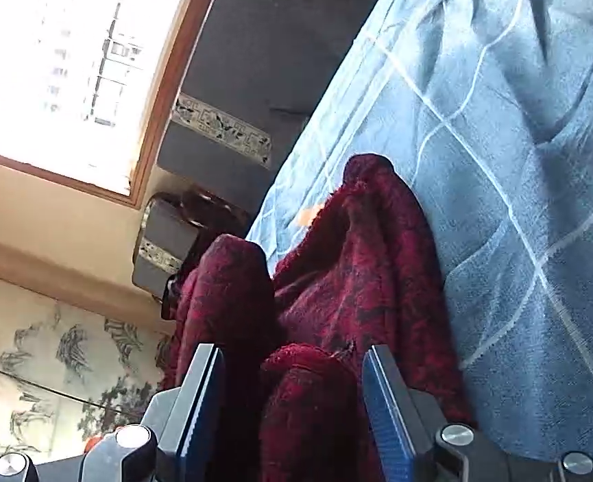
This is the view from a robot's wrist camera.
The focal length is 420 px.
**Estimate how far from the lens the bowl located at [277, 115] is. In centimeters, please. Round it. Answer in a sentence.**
I can't answer that: there isn't a bowl in the photo.

**how far away is the red garment located at [352, 275] from the camera in this shot
In centimeters, please. Round it. Tell me briefly.**
About 20 cm from the camera.

